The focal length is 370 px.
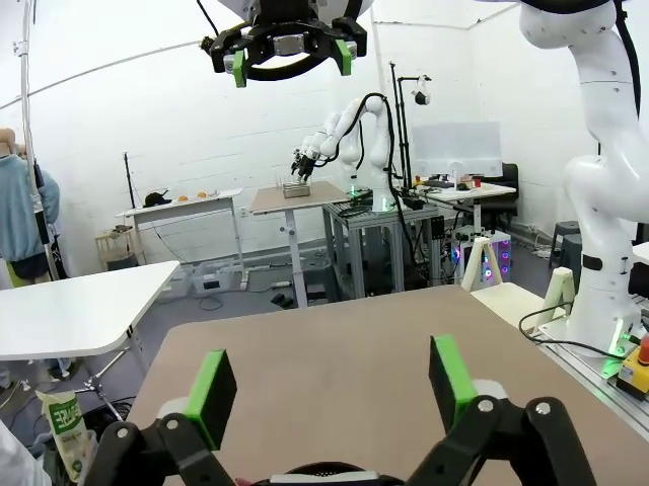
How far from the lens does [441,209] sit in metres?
2.46

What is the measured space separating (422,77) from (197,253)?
288.3cm

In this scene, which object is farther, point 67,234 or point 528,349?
point 67,234

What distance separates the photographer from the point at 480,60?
3.67 meters

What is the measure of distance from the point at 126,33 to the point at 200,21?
83.9cm

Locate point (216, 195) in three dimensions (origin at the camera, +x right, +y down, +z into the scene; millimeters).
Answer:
(-1059, -513, 3387)

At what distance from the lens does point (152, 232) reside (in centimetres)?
373.0

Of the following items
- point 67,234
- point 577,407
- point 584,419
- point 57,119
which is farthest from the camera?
point 67,234

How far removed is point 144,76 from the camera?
3224mm

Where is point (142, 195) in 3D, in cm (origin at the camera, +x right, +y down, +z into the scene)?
(-196.5, -57.1, 355.2)

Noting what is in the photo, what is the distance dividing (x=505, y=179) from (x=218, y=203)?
9.623 feet

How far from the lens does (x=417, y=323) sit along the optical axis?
61.4 cm

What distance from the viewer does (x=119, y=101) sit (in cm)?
323.6

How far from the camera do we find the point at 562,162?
2916 mm

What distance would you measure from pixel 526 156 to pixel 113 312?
3880 millimetres

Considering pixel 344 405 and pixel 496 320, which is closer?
pixel 344 405

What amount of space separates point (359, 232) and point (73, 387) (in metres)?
2.14

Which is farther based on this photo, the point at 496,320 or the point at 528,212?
the point at 528,212

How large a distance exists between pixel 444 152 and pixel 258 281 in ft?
7.07

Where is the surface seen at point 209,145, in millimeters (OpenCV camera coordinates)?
(-1217, -1077, 3567)

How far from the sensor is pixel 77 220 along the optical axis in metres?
3.45

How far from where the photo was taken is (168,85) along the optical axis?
331.1cm

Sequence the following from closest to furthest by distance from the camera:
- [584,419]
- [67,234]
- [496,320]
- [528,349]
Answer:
1. [584,419]
2. [528,349]
3. [496,320]
4. [67,234]
